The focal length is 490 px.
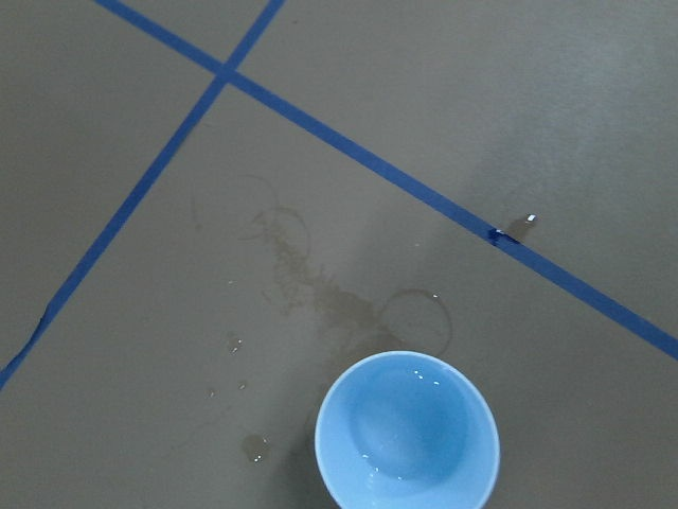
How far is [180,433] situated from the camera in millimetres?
302

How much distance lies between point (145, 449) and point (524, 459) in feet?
0.744

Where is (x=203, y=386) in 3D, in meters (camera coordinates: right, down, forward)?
(-0.085, 0.084, 0.306)

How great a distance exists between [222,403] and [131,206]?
0.147 meters

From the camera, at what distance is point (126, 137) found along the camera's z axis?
1.129 feet

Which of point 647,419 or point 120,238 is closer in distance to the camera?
point 647,419

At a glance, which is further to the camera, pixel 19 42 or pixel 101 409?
pixel 19 42

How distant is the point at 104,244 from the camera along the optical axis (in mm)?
331

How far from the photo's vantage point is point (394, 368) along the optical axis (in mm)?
281

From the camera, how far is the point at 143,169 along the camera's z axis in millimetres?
338

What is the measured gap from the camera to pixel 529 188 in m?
0.306

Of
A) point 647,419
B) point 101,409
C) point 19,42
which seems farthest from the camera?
point 19,42

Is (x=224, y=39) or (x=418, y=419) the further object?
(x=224, y=39)

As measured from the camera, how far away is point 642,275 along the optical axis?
11.35 inches

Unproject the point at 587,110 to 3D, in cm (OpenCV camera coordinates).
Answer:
(15.8, -9.0, 31.0)

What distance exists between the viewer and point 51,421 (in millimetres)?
313

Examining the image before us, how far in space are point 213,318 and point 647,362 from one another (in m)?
0.260

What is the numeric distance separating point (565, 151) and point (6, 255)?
0.380 metres

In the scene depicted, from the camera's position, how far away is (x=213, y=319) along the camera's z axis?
1.027ft

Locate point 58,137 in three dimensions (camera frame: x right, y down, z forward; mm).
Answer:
(-201, -83, 350)

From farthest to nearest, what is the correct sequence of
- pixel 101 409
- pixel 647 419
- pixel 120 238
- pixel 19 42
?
pixel 19 42, pixel 120 238, pixel 101 409, pixel 647 419

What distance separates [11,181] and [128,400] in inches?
7.09

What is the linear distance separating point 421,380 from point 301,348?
7.5 centimetres
